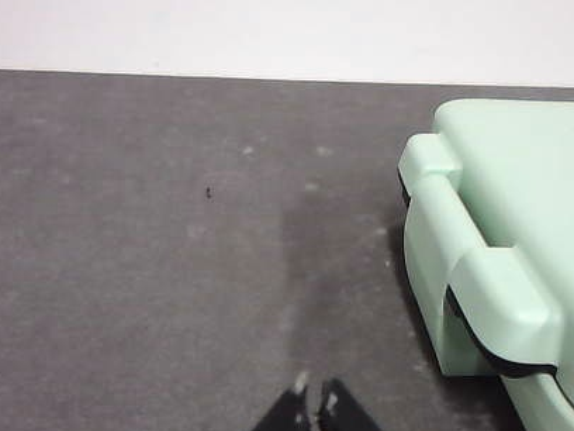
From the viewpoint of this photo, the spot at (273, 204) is 45.6 cm away.
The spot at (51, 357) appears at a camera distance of 31.0 cm.
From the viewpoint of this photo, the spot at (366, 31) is 70.1 cm away.
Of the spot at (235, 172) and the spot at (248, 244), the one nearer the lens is the spot at (248, 244).
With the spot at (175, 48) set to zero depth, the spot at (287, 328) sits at -36.6 cm.
